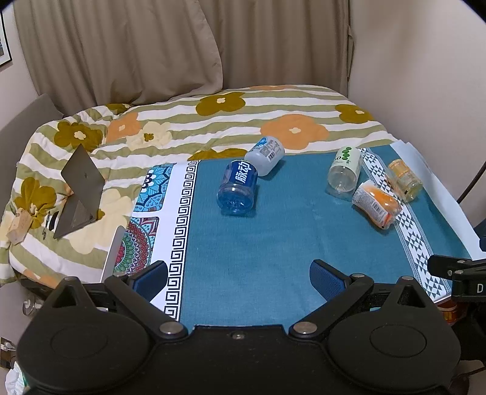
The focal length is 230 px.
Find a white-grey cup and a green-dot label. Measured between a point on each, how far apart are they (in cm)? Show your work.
White-grey cup: pixel (265, 154), depth ≈ 43.6 cm
Green-dot label: pixel (347, 158), depth ≈ 40.0 cm
Gap across the image ≈ 16.0 cm
Depth gap = 43.6 − 40.0 = 3.6 cm
Total distance = √(gap across the image² + depth gap²) = √(16.0² + 3.6²) = 16.4 cm
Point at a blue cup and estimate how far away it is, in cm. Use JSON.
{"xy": [238, 187], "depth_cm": 37.6}
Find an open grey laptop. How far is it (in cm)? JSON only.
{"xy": [80, 191], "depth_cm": 62.1}
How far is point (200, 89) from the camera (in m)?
1.27
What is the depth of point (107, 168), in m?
0.90
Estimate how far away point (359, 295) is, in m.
0.08
